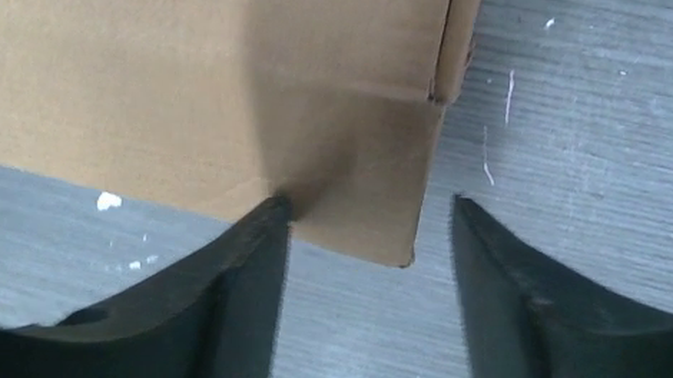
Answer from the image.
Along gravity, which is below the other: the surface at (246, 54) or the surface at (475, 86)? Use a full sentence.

The one that's lower is the surface at (475, 86).

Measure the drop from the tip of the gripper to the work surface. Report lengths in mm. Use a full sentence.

The tool tip's height over the work surface is 41 mm.

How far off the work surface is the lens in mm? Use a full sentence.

The lens's height over the work surface is 174 mm.

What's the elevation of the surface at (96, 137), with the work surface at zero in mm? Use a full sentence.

Relative to the work surface, the height of the surface at (96, 137) is 45 mm.

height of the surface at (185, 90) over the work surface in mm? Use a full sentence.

Relative to the work surface, the height of the surface at (185, 90) is 44 mm.

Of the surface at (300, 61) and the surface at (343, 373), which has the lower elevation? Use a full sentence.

The one that's lower is the surface at (343, 373).

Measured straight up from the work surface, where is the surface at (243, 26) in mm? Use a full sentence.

Measured up from the work surface, the surface at (243, 26) is at 44 mm.

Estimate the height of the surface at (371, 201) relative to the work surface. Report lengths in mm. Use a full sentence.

Relative to the work surface, the height of the surface at (371, 201) is 43 mm.

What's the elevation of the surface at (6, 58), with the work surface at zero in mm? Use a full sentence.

Measured up from the work surface, the surface at (6, 58) is at 45 mm.

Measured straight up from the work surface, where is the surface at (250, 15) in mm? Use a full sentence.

Relative to the work surface, the height of the surface at (250, 15) is 44 mm.

